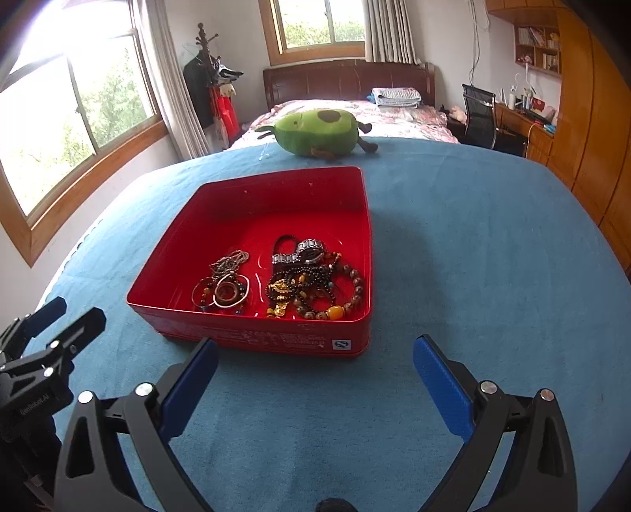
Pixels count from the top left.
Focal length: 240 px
- camera-to-point (333, 75) distance: 1.905 metres.
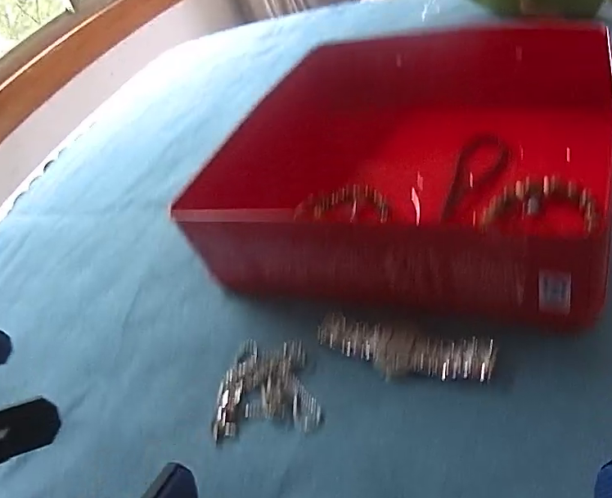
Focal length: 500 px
- camera-to-point (291, 473) distance: 0.224 metres.
